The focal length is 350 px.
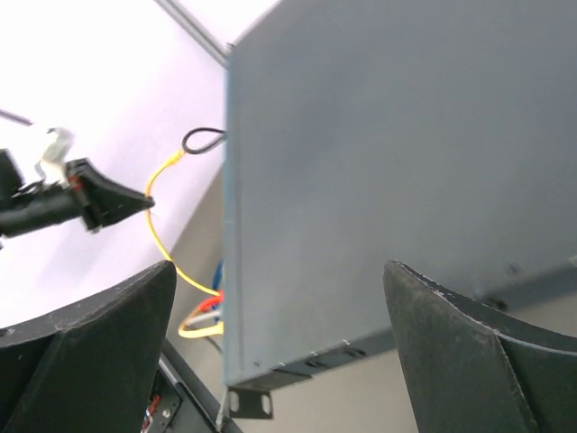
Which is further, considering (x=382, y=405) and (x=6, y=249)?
(x=6, y=249)

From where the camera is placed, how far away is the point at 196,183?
3.360 feet

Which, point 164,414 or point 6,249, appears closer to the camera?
point 164,414

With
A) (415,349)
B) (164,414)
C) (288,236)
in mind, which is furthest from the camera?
(164,414)

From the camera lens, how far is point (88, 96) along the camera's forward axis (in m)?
0.802

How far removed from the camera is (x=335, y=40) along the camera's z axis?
0.324 metres

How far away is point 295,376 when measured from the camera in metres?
0.234

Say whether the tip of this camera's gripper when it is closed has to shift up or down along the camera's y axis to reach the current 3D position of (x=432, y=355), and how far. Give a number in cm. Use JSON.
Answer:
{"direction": "down", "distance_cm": 1.9}

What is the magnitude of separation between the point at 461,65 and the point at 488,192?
3.66 inches

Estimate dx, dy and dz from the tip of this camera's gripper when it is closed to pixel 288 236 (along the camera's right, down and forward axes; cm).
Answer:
(0.3, -0.8, 10.6)

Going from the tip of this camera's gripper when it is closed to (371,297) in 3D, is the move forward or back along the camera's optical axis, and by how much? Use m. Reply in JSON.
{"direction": "forward", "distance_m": 0.042}

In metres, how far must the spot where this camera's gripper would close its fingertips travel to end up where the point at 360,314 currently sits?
0.068

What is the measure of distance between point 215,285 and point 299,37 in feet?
1.770

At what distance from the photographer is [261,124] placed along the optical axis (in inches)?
13.73

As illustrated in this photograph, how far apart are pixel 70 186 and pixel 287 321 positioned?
1.367 feet

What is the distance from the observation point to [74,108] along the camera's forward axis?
79.0cm

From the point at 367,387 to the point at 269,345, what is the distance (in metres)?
0.315

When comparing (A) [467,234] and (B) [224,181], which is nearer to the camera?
(A) [467,234]

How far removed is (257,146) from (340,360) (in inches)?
8.11

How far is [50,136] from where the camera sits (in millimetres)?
458

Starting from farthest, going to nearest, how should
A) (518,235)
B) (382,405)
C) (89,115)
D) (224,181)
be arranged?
(89,115), (382,405), (224,181), (518,235)

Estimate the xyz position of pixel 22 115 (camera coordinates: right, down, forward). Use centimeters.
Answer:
(-56.1, -21.8, 73.6)

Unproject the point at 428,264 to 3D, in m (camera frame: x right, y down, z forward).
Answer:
(0.070, 0.023, 0.177)

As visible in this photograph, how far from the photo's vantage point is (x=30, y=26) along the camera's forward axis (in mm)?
708

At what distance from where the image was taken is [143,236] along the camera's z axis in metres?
0.965

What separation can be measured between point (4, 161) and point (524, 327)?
1.949 feet

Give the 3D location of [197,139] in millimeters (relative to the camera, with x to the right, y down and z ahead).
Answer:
(-255, -225, 993)
